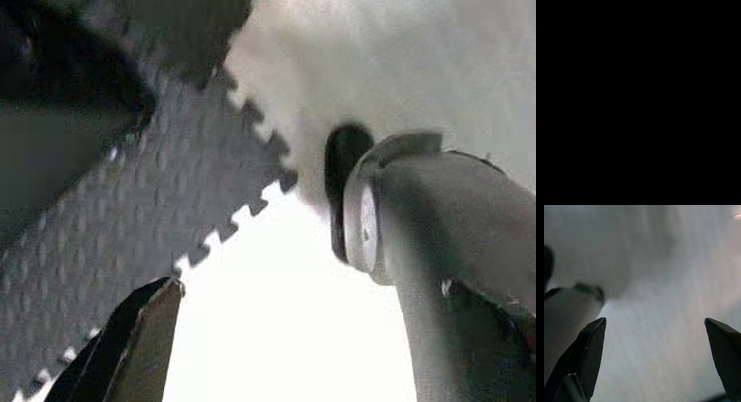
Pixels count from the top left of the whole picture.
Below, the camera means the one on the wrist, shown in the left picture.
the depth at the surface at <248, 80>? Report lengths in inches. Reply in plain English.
22.9 inches from the camera.
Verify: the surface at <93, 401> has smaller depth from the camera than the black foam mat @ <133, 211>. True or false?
True
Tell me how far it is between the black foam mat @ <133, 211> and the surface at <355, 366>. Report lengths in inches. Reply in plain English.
15.2 inches or so.
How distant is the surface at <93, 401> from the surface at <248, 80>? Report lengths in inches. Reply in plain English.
About 21.4 inches.
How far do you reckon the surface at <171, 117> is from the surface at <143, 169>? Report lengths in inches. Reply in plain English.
Around 3.0 inches.
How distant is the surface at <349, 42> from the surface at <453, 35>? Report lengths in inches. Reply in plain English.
5.2 inches or so.
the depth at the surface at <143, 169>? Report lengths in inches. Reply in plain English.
Approximately 23.4 inches.
